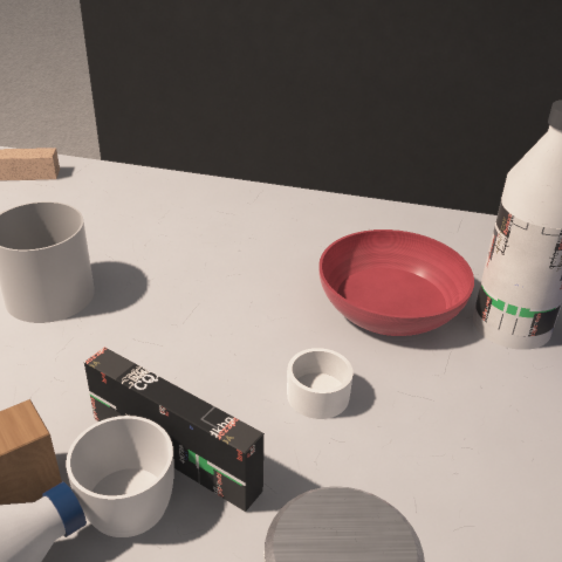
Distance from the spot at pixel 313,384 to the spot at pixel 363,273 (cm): 16.2
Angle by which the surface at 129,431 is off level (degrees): 88
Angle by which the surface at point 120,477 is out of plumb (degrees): 88
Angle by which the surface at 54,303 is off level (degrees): 90
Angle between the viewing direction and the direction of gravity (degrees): 54
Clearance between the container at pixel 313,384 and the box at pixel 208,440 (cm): 7.6
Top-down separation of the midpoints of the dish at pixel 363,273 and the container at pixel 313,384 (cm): 14.1
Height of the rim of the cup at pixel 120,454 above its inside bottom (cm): 4.5
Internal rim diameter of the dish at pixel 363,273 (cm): 13.1
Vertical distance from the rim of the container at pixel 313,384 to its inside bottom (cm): 2.3
